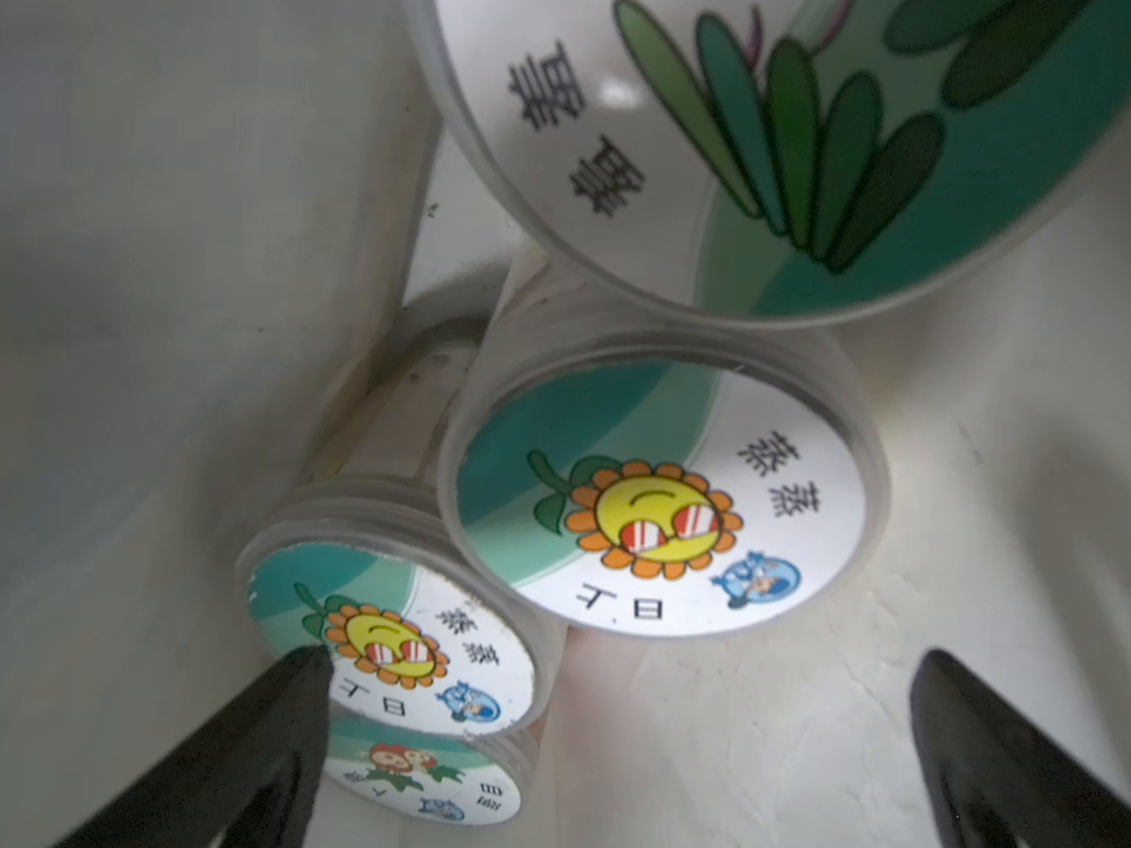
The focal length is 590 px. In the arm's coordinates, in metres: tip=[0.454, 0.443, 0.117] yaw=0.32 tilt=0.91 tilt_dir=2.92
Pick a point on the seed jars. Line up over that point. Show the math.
Seed jars: pixel (660, 496)
Spot straight below the gripper: (758, 613)
Gap right in the picture: about -0.004 m
Gap up in the picture: about 0.027 m
Picture right, in the arm's axes = (cos(yaw), sin(yaw)) = (cos(0.32), sin(0.32)) = (0.949, 0.315)
Picture up, in the arm's axes = (-sin(yaw), cos(yaw)) = (-0.315, 0.949)
Move = gap right * picture right + gap up * picture up = -0.004 * (0.949, 0.315) + 0.027 * (-0.315, 0.949) = (-0.012, 0.024) m
Target = tip + move = (0.454, 0.443) + (-0.012, 0.024) = (0.442, 0.467) m
Distance to move = sqrt((-0.012)^2 + 0.024^2) = 0.027 m
Lined up to begin with (within 0.02 m)? 0.027 >= 0.02, so no
